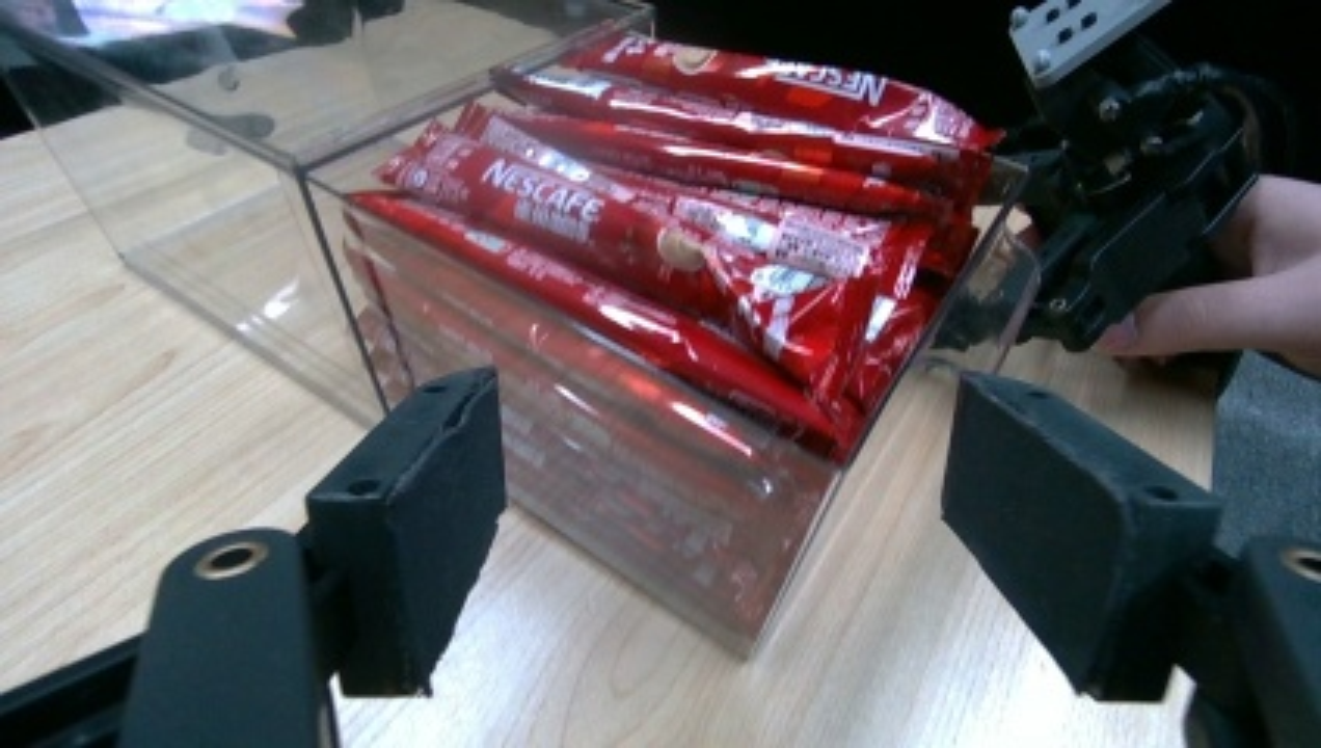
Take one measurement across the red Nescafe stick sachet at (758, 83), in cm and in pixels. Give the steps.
Actual size ≈ 13.3 cm
Opposite edges: (573, 50), (975, 123)
Size in pixels = sqrt((975 - 573)^2 + (123 - 50)^2) = 409 px
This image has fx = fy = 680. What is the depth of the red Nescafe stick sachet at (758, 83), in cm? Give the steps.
Distance from the camera = focal length * actual size / size in pixels = 680 * 13.3 / 409 = 22.1 cm
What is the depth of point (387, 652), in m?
0.070
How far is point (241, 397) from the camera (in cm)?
25.5
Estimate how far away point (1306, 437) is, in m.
1.096
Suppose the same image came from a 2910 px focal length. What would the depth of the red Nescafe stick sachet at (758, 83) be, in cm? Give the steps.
Distance from the camera = focal length * actual size / size in pixels = 2910 * 13.3 / 409 = 94.6 cm
